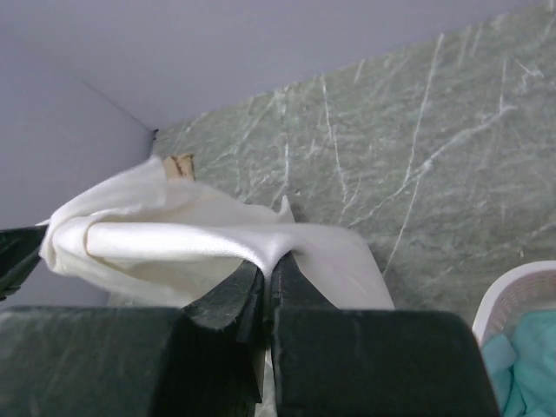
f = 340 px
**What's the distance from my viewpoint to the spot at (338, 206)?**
Approximately 59.9cm.

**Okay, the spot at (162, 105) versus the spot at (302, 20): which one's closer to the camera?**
The spot at (302, 20).

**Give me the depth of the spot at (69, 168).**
Approximately 83.3cm.

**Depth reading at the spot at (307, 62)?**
Approximately 73.0cm.

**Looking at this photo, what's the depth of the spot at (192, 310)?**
Approximately 7.5cm.

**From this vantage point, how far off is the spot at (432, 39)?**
Approximately 63.3cm.

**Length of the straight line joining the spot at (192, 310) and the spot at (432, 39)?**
Approximately 71.5cm.

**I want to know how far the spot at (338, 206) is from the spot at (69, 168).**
Approximately 67.2cm.

